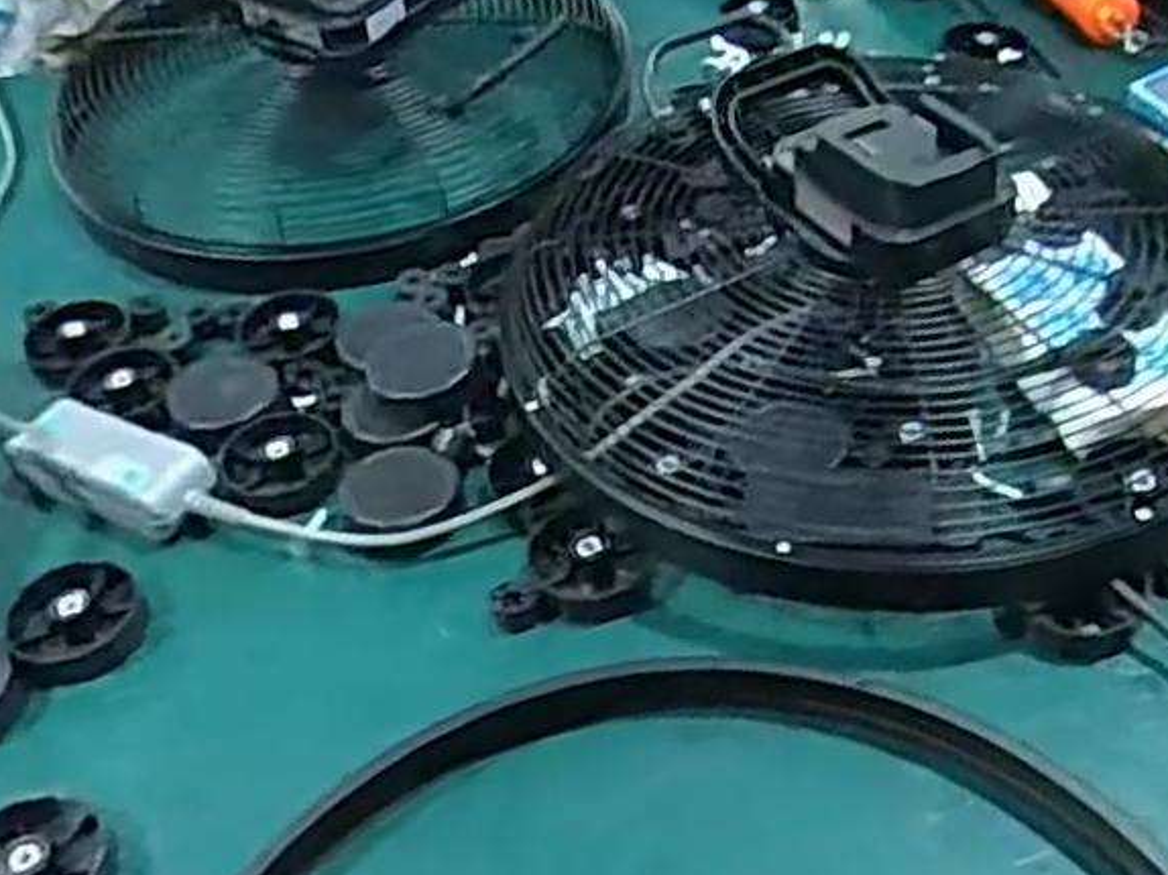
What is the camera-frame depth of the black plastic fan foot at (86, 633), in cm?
68.2
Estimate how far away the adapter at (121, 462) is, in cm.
74.6
